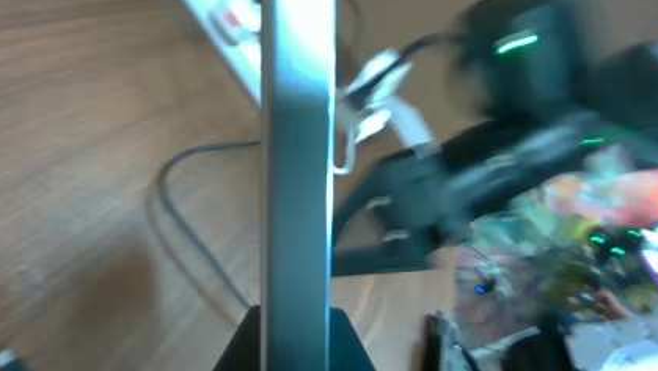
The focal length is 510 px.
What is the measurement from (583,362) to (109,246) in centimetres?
40.6

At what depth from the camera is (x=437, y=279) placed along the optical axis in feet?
2.53

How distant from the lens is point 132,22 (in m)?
0.46

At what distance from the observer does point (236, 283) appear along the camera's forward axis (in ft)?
1.35

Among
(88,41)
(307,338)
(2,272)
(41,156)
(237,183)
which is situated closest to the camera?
(307,338)

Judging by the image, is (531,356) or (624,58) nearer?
(624,58)

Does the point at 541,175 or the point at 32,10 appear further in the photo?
the point at 32,10

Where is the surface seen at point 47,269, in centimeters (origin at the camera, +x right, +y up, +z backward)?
(-16.3, -4.9, -28.7)

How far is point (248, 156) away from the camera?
51.3cm

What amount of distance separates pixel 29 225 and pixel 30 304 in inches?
1.85

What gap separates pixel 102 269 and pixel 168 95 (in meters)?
0.19

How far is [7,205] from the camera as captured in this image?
28.4 centimetres

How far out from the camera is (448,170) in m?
0.32

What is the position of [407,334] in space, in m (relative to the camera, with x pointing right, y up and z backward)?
(0.090, -0.172, -0.610)

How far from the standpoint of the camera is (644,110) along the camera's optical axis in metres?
0.30

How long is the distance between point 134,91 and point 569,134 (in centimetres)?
33.0

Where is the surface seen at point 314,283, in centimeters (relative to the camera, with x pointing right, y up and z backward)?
(-0.2, -1.1, -5.8)

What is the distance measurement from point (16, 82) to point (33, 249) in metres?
0.12

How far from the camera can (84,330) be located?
0.949 ft

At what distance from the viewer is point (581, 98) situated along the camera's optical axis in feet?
1.04

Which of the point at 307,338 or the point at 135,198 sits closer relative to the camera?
the point at 307,338

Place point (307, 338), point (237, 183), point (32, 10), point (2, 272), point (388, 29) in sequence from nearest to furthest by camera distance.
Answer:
1. point (307, 338)
2. point (2, 272)
3. point (32, 10)
4. point (237, 183)
5. point (388, 29)

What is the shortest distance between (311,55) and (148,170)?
1.177 ft
